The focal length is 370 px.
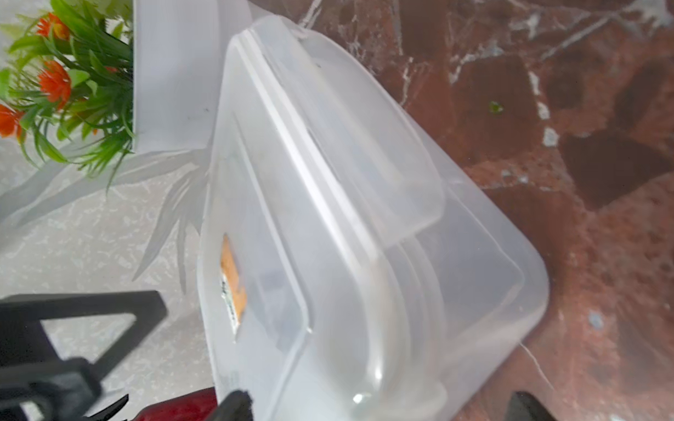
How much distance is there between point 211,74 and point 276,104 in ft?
0.462

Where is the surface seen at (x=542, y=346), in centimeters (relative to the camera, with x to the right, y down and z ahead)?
(7.6, 4.6, 13.0)

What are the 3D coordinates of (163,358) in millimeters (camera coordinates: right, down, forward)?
(-262, 212, 611)

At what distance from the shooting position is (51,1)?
0.239 meters

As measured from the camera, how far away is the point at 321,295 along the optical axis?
0.106 meters

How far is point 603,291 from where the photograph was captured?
0.362ft

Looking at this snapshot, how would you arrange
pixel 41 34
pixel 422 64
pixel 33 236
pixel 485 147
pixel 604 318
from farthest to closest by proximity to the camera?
pixel 33 236 > pixel 41 34 > pixel 422 64 > pixel 485 147 > pixel 604 318

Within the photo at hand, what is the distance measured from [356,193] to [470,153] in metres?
0.076

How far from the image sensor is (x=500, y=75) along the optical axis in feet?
0.458

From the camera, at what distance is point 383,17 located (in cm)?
20.6

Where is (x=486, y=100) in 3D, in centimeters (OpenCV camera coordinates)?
(6.3, -4.3, 14.7)

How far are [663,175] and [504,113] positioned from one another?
5.8cm

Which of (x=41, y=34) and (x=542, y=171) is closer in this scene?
(x=542, y=171)

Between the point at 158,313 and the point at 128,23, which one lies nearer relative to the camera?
the point at 158,313

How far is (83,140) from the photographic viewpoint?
0.293 metres

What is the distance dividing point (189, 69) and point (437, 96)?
164mm

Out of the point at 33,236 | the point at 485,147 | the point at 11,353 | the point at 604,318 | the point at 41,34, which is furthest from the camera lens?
the point at 33,236

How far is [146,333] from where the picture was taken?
20.8cm

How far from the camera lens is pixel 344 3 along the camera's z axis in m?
0.243

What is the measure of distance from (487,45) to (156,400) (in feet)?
2.208

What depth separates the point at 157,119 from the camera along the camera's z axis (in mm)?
254

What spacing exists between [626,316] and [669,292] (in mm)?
14

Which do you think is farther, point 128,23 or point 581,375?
point 128,23
